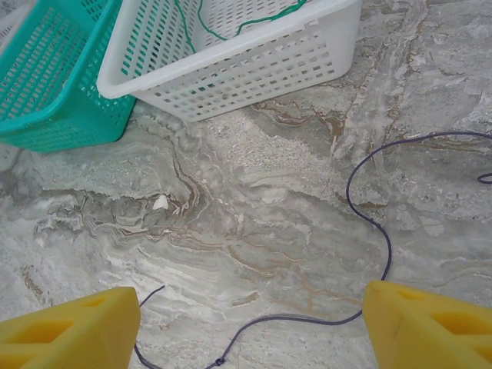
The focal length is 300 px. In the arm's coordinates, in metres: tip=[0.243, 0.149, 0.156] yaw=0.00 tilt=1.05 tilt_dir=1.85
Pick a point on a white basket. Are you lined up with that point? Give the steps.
White basket: pixel (296, 51)
Where the gripper would land if it went straight down: (343, 332)
Offset right in the picture ≈ 0.013 m (measured in the arm's xy plane; from this camera angle, the point appears left of the landing spot)
Offset up in the picture ≈ 0.200 m
Picture right, in the arm's axes = (cos(yaw), sin(yaw)) = (cos(0.00), sin(0.00)) = (1.000, 0.000)
Picture up, in the arm's axes = (-sin(yaw), cos(yaw)) = (0.000, 1.000)
Move = offset right × picture right + offset up × picture up = 0.013 × (1.000, 0.000) + 0.200 × (0.000, 1.000) = (0.013, 0.200) m
New position = tip + move = (0.243, 0.149) + (0.013, 0.200) = (0.256, 0.349) m
Distance to move = √(0.013² + 0.200²) = 0.200 m
Lined up (within 0.02 m)? 0.200 ≥ 0.02, so no
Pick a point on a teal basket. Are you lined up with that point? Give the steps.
Teal basket: pixel (54, 109)
Where the gripper would land if it went straight down: (343, 332)
Offset right in the picture ≈ -0.235 m
Offset up in the picture ≈ 0.213 m
Picture right, in the arm's axes = (cos(yaw), sin(yaw)) = (cos(0.00), sin(0.00)) = (1.000, 0.000)
Picture up, in the arm's axes = (-sin(yaw), cos(yaw)) = (0.000, 1.000)
Move = offset right × picture right + offset up × picture up = -0.235 × (1.000, 0.000) + 0.213 × (0.000, 1.000) = (-0.235, 0.213) m
New position = tip + move = (0.243, 0.149) + (-0.235, 0.213) = (0.008, 0.362) m
Distance to move = √((-0.235)² + 0.213²) = 0.317 m
Lined up (within 0.02 m)? 0.317 ≥ 0.02, so no
